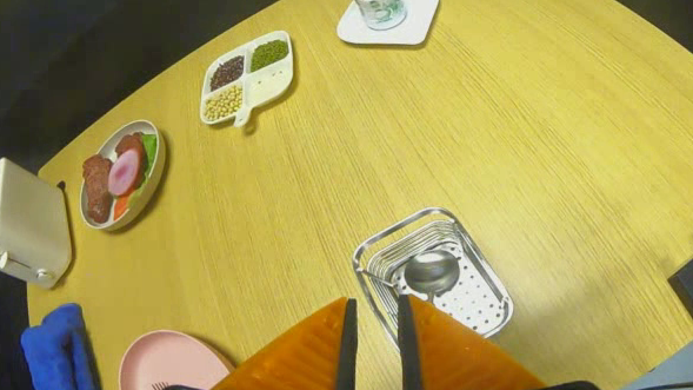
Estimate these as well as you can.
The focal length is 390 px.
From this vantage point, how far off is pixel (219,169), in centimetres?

48.9 centimetres

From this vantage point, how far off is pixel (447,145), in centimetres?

38.5 centimetres

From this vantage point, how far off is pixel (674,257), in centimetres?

23.9 centimetres

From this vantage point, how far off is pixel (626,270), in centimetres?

25.6 centimetres

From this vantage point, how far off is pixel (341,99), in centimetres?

47.4 centimetres

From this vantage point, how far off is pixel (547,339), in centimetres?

25.8 centimetres

